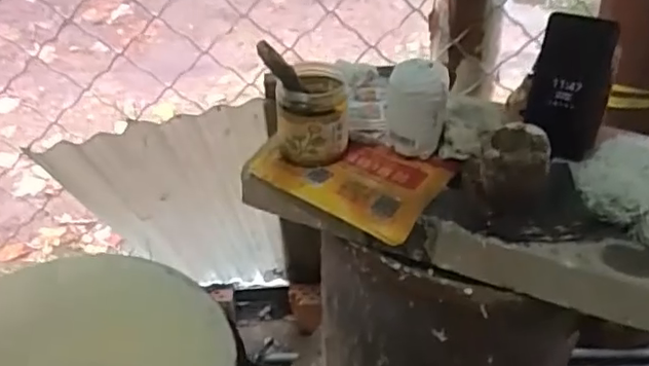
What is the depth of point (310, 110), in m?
0.692
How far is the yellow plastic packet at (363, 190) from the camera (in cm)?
73.0
